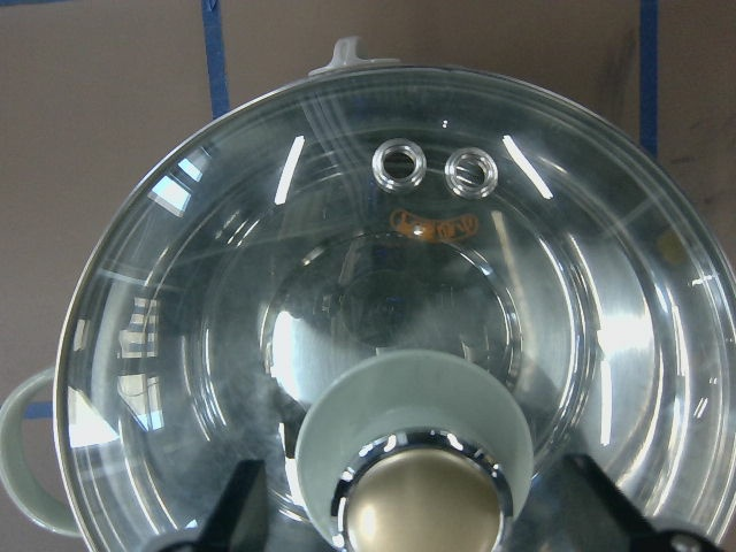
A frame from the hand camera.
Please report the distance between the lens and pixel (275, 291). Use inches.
10.1
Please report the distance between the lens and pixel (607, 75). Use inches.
11.7
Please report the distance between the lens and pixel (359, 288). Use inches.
10.7
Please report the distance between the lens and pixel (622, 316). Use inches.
8.4
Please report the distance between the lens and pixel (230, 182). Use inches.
7.4
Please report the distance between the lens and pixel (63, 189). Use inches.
12.0
